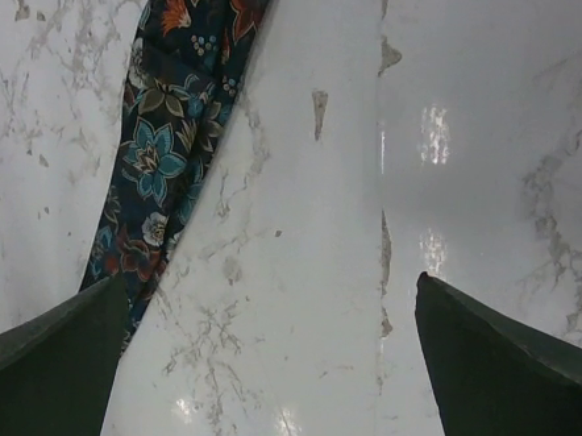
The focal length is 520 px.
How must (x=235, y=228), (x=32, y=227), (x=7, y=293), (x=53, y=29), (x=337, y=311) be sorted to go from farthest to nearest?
(x=7, y=293), (x=32, y=227), (x=53, y=29), (x=235, y=228), (x=337, y=311)

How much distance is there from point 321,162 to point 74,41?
0.574ft

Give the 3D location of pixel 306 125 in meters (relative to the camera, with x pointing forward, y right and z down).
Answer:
(0.219, 0.006, -0.039)

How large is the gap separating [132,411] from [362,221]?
22.3 cm

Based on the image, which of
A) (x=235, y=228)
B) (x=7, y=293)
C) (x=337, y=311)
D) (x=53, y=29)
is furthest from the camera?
(x=7, y=293)

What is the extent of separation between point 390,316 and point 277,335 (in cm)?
6.3

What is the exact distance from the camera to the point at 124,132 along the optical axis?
24.7 cm

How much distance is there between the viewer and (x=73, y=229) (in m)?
0.331

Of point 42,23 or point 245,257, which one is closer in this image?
point 245,257

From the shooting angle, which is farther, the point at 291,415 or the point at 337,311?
the point at 291,415

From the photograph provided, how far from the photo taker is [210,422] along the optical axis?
295 millimetres

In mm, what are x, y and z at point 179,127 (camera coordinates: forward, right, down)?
(232, -50, -41)

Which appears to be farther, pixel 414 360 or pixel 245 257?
pixel 245 257

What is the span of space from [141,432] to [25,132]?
8.47 inches

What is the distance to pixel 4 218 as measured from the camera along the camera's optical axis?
0.379 meters

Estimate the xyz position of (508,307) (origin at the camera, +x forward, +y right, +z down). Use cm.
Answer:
(18.8, 7.9, 3.2)

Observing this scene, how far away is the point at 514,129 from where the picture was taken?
0.174 meters

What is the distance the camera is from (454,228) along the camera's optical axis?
0.193 meters

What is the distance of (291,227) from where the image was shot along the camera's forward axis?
0.767 feet

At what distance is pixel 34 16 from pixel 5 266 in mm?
195

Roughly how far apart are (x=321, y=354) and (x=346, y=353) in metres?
0.014

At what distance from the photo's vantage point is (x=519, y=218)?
17.9 centimetres

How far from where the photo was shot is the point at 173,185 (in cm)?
24.2
